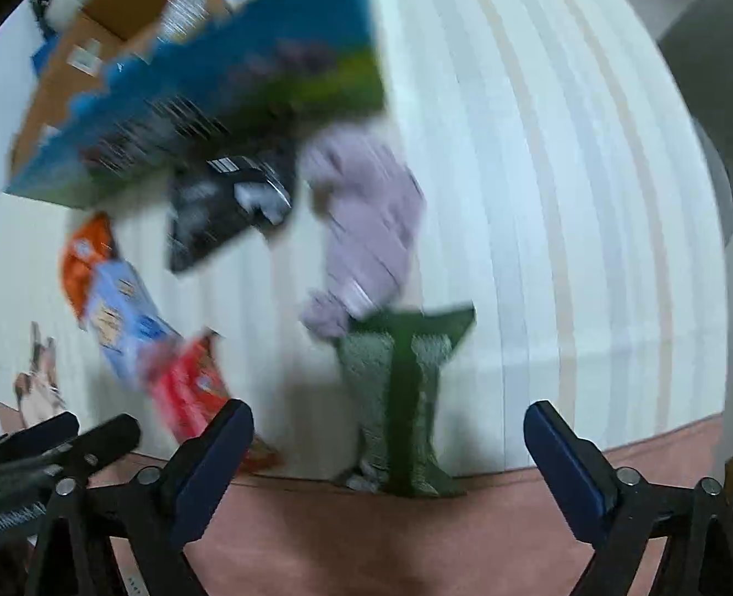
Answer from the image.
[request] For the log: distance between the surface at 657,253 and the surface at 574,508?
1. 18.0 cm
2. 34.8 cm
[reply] 1
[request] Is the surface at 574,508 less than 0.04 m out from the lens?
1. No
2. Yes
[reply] 1
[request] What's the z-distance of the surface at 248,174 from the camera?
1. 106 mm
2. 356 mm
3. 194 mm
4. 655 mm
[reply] 3
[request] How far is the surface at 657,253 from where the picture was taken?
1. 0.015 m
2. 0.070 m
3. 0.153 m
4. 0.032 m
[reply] 3
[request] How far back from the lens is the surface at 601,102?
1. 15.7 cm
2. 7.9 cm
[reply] 1
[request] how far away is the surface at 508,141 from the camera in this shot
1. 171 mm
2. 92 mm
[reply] 1
